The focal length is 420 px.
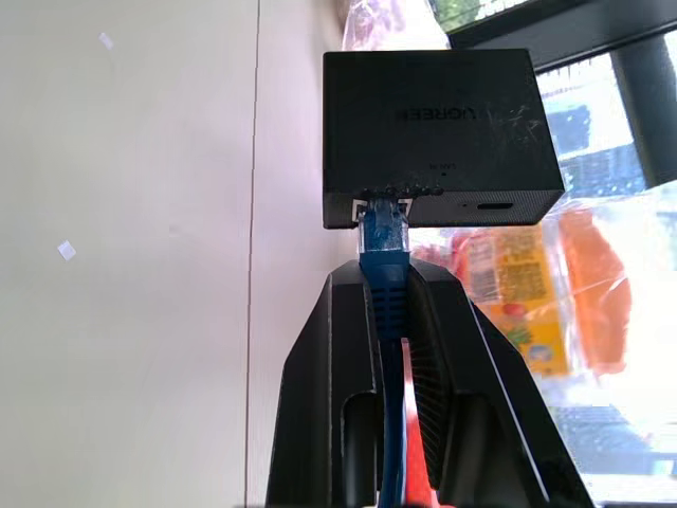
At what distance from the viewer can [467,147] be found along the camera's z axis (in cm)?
9.4

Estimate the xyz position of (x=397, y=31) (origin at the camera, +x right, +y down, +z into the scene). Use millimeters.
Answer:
(72, -252, 470)

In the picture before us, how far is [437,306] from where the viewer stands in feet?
0.238

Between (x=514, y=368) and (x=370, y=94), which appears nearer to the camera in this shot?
(x=514, y=368)

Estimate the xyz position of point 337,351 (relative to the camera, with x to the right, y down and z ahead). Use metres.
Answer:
(0.001, 0.015, 0.065)

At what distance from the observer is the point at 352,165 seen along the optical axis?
9.3 cm

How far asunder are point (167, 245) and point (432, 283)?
0.136m

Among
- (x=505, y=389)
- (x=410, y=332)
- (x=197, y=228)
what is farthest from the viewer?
(x=197, y=228)

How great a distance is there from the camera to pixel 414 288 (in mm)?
84

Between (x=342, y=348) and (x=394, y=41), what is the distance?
48.2 cm

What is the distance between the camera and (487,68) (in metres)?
0.103

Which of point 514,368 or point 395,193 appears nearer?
point 514,368

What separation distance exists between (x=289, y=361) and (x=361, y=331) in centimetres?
1.2

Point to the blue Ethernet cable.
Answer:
(386, 277)

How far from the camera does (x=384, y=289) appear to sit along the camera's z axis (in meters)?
0.089

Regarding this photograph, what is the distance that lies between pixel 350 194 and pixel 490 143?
0.034m

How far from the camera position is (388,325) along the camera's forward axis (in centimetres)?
8.7

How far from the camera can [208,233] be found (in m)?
0.208
